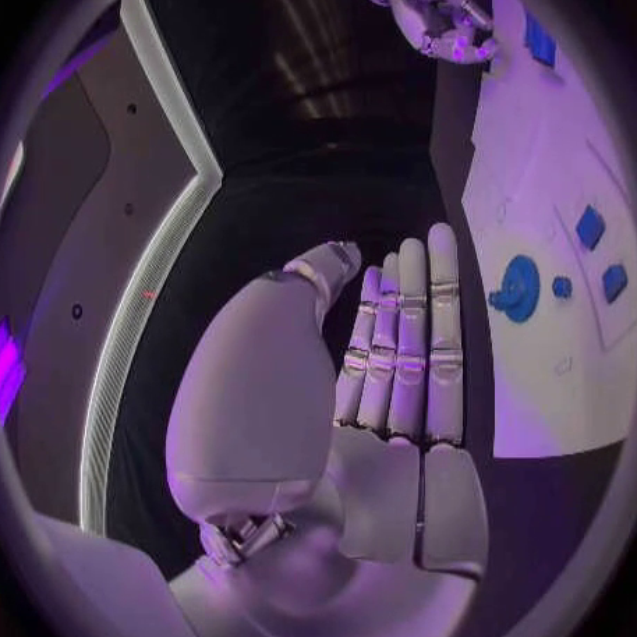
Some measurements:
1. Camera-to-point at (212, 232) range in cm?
Roughly 112.5 centimetres.
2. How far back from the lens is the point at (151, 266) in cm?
100.6 centimetres.
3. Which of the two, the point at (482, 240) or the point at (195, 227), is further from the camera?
I think the point at (195, 227).
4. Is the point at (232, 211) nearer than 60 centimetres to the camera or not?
No.
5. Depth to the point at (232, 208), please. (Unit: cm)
Depth: 116.9 centimetres.
